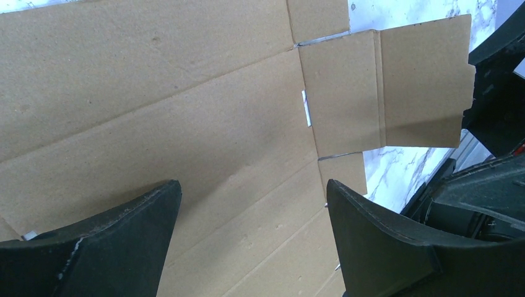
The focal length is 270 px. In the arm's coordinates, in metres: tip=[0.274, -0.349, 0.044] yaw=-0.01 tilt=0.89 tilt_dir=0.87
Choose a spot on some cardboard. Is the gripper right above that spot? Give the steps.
Cardboard: pixel (151, 97)
Going straight down, the gripper lands at: (224, 172)
Offset right in the image ~ -0.041 m
Offset up in the image ~ 0.048 m
Image right, in the arm's axes = (cos(yaw), sin(yaw)) = (cos(-0.01), sin(-0.01)) = (1.000, -0.010)
Image up, in the arm's axes = (-sin(yaw), cos(yaw)) = (0.010, 1.000)
Move = offset right * image right + offset up * image up = -0.041 * (1.000, -0.010) + 0.048 * (0.010, 1.000) = (-0.041, 0.048) m
Target = tip + move = (0.274, -0.349) + (-0.041, 0.048) = (0.233, -0.301) m
Distance to move = sqrt((-0.041)**2 + 0.048**2) = 0.063 m
Lined up (within 0.02 m)? 0.063 >= 0.02, so no
